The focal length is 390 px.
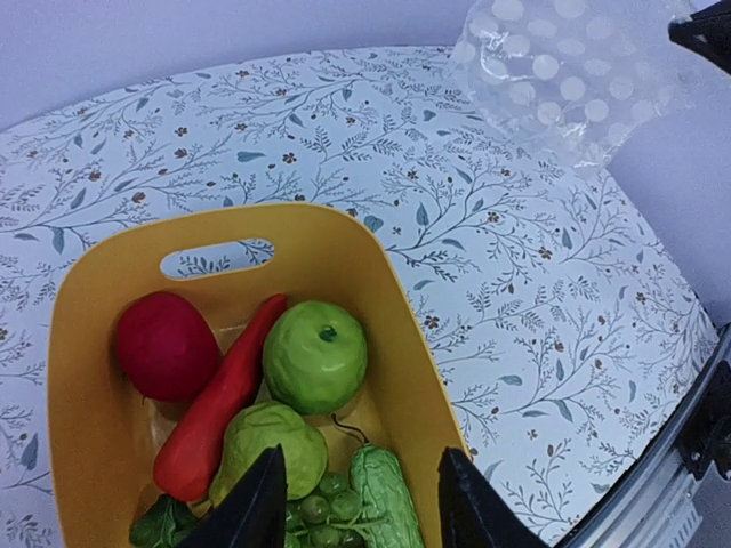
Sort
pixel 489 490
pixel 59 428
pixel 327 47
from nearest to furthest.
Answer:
pixel 489 490 → pixel 59 428 → pixel 327 47

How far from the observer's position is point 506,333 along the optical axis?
357 mm

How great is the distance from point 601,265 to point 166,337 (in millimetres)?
479

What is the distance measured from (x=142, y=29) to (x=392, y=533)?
61.4cm

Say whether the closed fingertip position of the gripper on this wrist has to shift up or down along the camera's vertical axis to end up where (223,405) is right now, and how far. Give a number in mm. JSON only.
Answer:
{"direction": "down", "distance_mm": 41}

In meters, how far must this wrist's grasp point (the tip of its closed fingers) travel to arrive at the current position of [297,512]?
0.170

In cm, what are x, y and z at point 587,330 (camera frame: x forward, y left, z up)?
(37.8, -24.9, -6.8)

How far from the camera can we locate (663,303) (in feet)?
1.401

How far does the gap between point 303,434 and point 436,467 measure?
82mm

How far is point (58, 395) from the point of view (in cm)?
15.9

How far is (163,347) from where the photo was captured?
0.217 metres

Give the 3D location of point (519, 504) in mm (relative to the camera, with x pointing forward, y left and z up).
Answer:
(274, -135, -202)

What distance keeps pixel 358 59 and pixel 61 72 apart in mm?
448

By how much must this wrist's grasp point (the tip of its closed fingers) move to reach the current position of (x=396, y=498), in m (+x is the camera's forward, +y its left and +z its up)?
(0.135, -0.023, -0.101)

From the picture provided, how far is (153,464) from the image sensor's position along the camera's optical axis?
0.214 metres

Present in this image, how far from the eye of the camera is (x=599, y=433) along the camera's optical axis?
0.319 m

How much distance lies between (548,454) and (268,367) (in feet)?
0.855

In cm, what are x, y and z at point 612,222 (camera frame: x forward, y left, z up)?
(48.4, -36.4, 6.8)

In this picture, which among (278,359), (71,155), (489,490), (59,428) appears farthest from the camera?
(71,155)

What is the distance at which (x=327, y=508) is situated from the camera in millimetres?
215

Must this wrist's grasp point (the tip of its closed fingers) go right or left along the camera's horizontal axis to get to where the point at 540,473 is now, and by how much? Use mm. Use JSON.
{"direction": "right", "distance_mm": 159}

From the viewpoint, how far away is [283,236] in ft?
0.855

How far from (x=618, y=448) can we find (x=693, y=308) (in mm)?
293

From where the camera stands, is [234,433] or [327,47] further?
[327,47]

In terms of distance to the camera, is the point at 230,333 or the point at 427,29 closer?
the point at 230,333

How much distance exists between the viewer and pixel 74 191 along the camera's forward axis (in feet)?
1.136

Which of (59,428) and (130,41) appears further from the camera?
(130,41)
